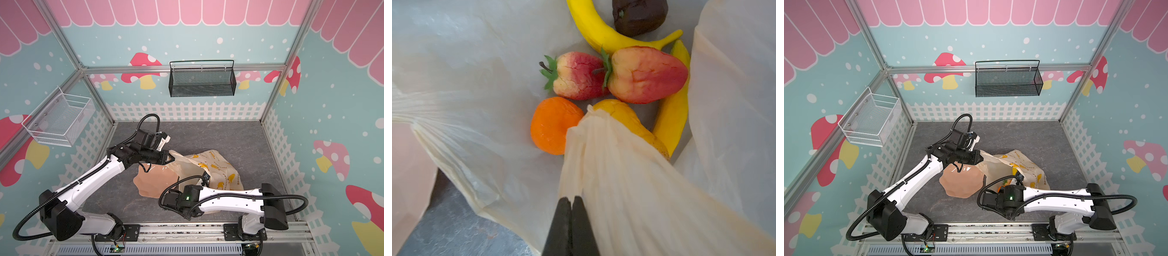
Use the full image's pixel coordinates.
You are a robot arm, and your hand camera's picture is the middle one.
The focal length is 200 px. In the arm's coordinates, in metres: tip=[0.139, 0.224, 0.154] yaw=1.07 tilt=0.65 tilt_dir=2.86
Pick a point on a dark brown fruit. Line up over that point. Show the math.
Dark brown fruit: at (639, 6)
Spot straight below the gripper: (590, 164)
Gap right in the image: about 0.057 m
Gap up in the image: about 0.156 m
Image right, in the arm's axes = (cos(yaw), sin(yaw)) = (cos(1.07), sin(1.07)) = (0.480, 0.877)
Image up, in the arm's axes = (-sin(yaw), cos(yaw)) = (-0.877, 0.480)
Move = gap right * image right + gap up * image up = 0.057 * (0.480, 0.877) + 0.156 * (-0.877, 0.480) = (-0.109, 0.125) m
Target = tip + move = (0.139, 0.224) + (-0.109, 0.125) = (0.030, 0.349) m
Length of the move = sqrt((-0.109)^2 + 0.125^2) = 0.166 m
Already lined up (within 0.02 m)? 0.166 >= 0.02, so no
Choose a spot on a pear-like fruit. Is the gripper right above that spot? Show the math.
Pear-like fruit: at (625, 115)
Spot straight below the gripper: (590, 164)
Gap right in the image: about 0.040 m
Gap up in the image: about 0.050 m
Image right, in the arm's axes = (cos(yaw), sin(yaw)) = (cos(1.07), sin(1.07)) = (0.480, 0.877)
Image up, in the arm's axes = (-sin(yaw), cos(yaw)) = (-0.877, 0.480)
Move = gap right * image right + gap up * image up = 0.040 * (0.480, 0.877) + 0.050 * (-0.877, 0.480) = (-0.025, 0.059) m
Target = tip + move = (0.139, 0.224) + (-0.025, 0.059) = (0.114, 0.283) m
Length of the move = sqrt((-0.025)^2 + 0.059^2) = 0.064 m
Lined up (within 0.02 m)? 0.064 >= 0.02, so no
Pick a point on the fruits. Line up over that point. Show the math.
Fruits: at (645, 75)
Spot straight below the gripper: (590, 164)
Gap right in the image: about 0.057 m
Gap up in the image: about 0.085 m
Image right, in the arm's axes = (cos(yaw), sin(yaw)) = (cos(1.07), sin(1.07)) = (0.480, 0.877)
Image up, in the arm's axes = (-sin(yaw), cos(yaw)) = (-0.877, 0.480)
Move = gap right * image right + gap up * image up = 0.057 * (0.480, 0.877) + 0.085 * (-0.877, 0.480) = (-0.047, 0.091) m
Target = tip + move = (0.139, 0.224) + (-0.047, 0.091) = (0.092, 0.315) m
Length of the move = sqrt((-0.047)^2 + 0.091^2) = 0.102 m
Already lined up (within 0.02 m)? 0.102 >= 0.02, so no
